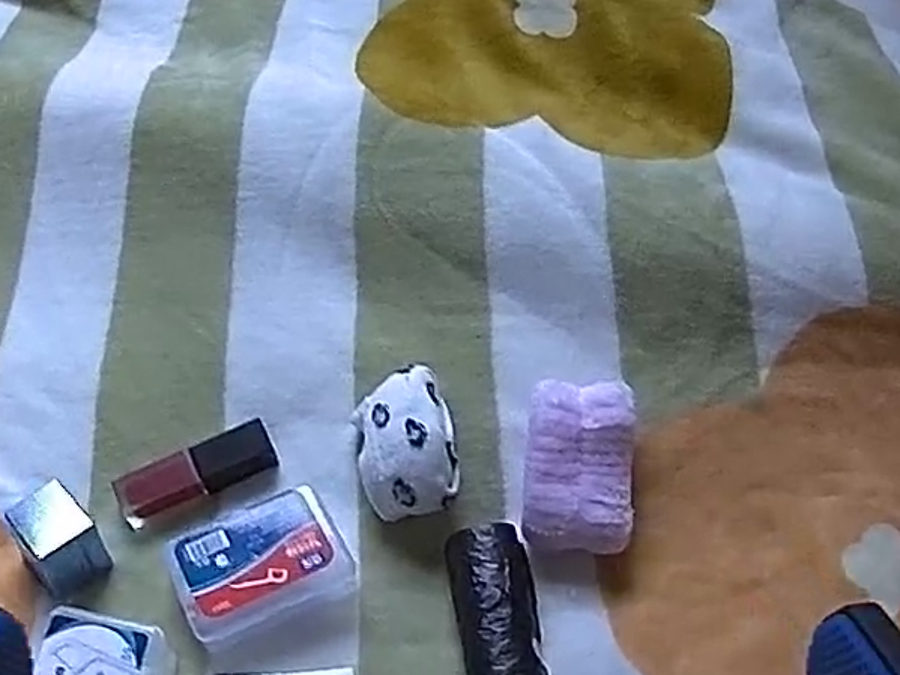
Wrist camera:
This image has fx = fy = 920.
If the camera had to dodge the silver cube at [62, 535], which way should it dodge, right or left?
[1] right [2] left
1
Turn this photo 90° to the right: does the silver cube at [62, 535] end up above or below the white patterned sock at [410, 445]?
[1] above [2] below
1
